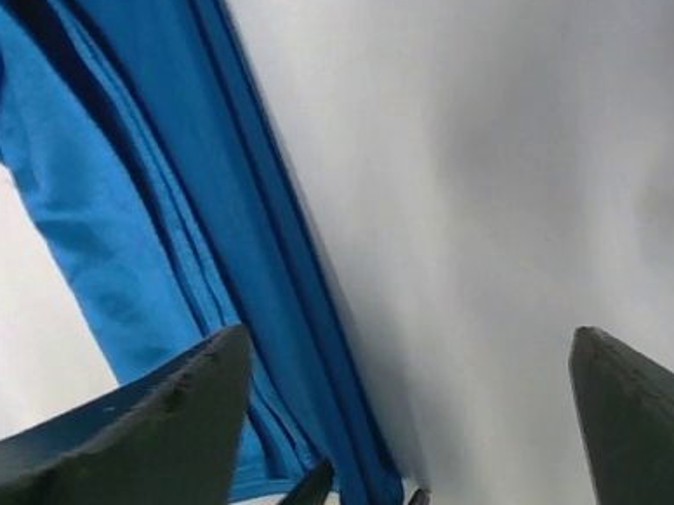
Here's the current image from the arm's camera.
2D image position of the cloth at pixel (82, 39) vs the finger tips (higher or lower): higher
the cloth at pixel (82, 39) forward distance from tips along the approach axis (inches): 4.8
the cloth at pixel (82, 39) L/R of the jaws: left
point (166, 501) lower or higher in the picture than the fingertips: lower
